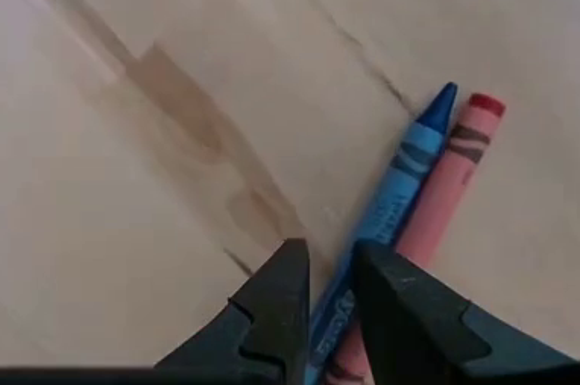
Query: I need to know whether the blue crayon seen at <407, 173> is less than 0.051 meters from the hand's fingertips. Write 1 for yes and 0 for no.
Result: 1
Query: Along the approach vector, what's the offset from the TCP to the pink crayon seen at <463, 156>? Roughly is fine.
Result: 0.01 meters or so.
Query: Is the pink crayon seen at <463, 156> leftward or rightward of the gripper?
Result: That's right.
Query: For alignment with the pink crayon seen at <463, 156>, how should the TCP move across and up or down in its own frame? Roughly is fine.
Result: Move 0.03 meters to the right and 0.02 meters up.
